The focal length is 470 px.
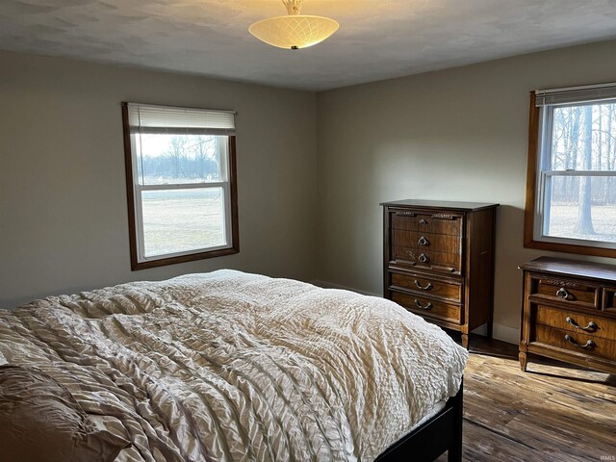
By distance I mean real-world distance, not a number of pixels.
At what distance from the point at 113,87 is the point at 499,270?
3.42 metres

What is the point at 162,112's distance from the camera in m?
3.88

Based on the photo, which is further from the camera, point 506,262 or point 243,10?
point 506,262

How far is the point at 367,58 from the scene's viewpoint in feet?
11.5

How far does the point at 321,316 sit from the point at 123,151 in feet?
8.01

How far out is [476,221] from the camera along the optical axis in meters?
3.55

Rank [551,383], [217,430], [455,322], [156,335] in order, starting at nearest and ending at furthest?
[217,430], [156,335], [551,383], [455,322]

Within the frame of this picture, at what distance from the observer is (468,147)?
3.94 m

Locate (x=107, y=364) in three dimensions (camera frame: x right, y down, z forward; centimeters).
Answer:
(-71, 47, 164)

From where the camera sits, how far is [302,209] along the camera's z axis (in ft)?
16.9

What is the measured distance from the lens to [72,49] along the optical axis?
3129mm

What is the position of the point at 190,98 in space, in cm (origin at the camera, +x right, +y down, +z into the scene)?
(-104, -116, 410)

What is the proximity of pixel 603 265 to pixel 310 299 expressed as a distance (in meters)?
2.17

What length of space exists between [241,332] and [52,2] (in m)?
1.82

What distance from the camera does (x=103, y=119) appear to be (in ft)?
11.9

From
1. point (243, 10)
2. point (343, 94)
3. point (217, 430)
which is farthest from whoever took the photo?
point (343, 94)

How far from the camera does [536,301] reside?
3.16m

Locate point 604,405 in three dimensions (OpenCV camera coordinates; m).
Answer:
(1.79, 1.05, 2.81)

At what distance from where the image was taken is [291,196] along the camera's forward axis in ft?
16.5

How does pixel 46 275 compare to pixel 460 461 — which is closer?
pixel 460 461

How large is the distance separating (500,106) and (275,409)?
3.18 m

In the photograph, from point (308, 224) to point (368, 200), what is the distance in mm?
796

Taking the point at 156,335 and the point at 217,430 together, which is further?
the point at 156,335
